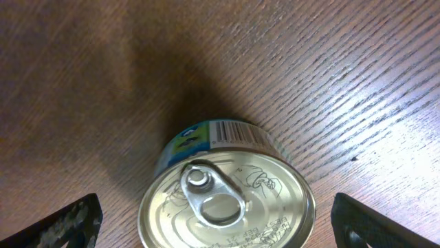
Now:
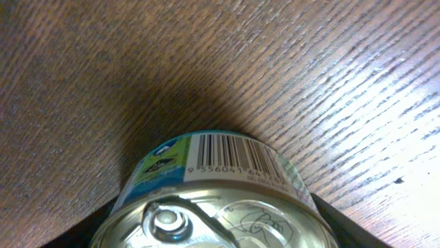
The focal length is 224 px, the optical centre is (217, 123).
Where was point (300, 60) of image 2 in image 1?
[278, 68]
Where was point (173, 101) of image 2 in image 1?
[186, 97]
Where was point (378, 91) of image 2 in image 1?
[335, 91]
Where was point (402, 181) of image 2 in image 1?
[356, 159]
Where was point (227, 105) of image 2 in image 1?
[226, 100]
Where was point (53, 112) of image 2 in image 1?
[94, 104]
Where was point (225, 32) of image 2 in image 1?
[226, 48]
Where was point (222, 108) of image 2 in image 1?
[222, 102]
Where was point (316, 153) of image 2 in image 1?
[292, 137]
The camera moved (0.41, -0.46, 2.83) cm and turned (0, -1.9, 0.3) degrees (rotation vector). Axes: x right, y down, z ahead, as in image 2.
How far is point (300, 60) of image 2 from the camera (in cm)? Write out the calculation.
Same point in image 1: (278, 68)
Lens distortion: small
Without the rotation = (278, 68) rotated by (0, 1.9, -0.3) degrees = (286, 67)
Shift in x = 286 − 300 = -14 px
Pixels from centre = 286 − 217 = 69 px
Depth = (focal length × move right − pixels from centre × move ahead) ÷ shift = (224 × 0.41 − 69 × 2.83) ÷ (-14) = (91.84 − 195.27) ÷ (-14) = -103.43 ÷ (-14) = 7.4 cm
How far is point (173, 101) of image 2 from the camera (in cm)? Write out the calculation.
Same point in image 1: (186, 97)
Lens distortion: small
Without the rotation = (186, 97) rotated by (0, 1.9, -0.3) degrees = (193, 97)
Shift in x = 193 − 173 = 20 px
Pixels from centre = 193 − 217 = -24 px
Depth = (focal length × move right − pixels from centre × move ahead) ÷ shift = (224 × 0.41 − (-24) × 2.83) ÷ 20 = (91.84 − (-67.92)) ÷ 20 = 159.76 ÷ 20 = 8.0 cm
